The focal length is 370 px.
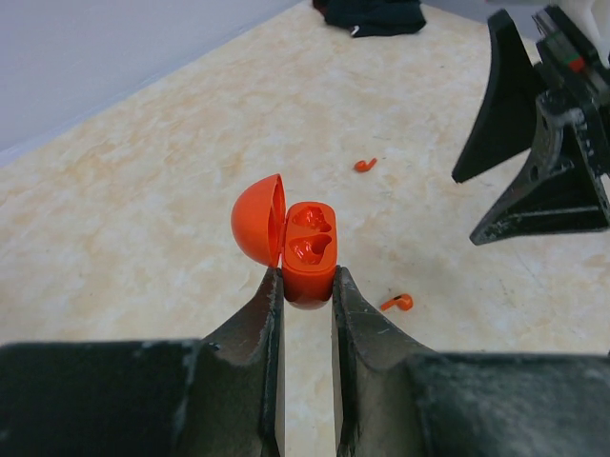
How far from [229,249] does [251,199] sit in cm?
29.6

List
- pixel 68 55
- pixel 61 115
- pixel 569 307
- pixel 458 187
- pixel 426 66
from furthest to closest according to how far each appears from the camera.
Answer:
pixel 426 66
pixel 61 115
pixel 68 55
pixel 458 187
pixel 569 307

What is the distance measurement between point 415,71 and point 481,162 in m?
0.379

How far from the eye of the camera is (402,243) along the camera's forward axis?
415mm

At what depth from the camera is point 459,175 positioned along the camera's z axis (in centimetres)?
29.5

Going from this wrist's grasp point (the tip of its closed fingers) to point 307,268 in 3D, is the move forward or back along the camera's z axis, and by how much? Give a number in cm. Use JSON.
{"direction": "back", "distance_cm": 2.2}

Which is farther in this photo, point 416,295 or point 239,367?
point 416,295

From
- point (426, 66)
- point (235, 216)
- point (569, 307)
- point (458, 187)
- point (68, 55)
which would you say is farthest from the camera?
point (426, 66)

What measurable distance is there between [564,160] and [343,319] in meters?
0.150

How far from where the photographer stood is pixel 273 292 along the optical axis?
119 millimetres

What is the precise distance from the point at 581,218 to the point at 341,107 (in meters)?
0.399

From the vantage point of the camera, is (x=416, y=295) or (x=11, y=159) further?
(x=11, y=159)

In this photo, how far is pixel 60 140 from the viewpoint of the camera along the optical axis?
54.3 cm

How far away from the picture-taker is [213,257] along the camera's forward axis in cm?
41.5

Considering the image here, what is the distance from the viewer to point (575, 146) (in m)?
0.176

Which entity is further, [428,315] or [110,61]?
[110,61]

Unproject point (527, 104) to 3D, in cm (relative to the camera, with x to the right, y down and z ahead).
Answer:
(14.5, -8.3, 24.5)

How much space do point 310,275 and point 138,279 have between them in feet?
1.104

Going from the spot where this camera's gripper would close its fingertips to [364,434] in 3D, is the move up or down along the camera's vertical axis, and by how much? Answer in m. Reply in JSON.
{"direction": "down", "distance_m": 0.020}

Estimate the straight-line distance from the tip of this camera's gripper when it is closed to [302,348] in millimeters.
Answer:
224

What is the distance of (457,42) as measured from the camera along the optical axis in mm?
645

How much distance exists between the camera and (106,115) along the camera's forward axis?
0.571m

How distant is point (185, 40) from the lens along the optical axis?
63.0 centimetres

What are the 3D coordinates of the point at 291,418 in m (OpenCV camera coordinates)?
(-0.016, 0.163, 0.318)

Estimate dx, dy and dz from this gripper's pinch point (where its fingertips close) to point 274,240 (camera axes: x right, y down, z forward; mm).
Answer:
(-14, -15, -15)

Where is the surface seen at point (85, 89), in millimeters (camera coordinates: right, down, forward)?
(-341, -213, 559)

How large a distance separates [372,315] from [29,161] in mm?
602
